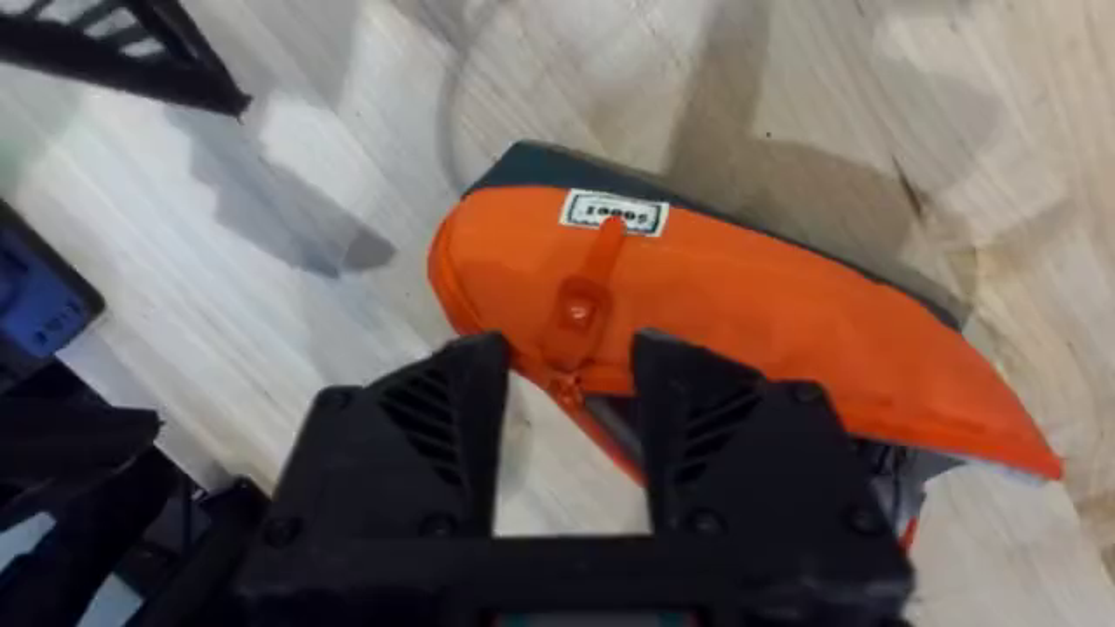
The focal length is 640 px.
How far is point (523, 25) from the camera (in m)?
0.245
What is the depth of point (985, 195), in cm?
24.2
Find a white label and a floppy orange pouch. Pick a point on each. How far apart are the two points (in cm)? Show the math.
White label: at (589, 208), depth ≈ 23.4 cm
Floppy orange pouch: at (579, 258), depth ≈ 22.7 cm
Offset in the image plane ≈ 1.9 cm
Depth offset = 23.4 − 22.7 = 0.7 cm
Straight-line distance = √(offset in the image plane² + depth offset²) = √(1.9² + 0.7²) = 2.0 cm
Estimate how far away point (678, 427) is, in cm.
13.7
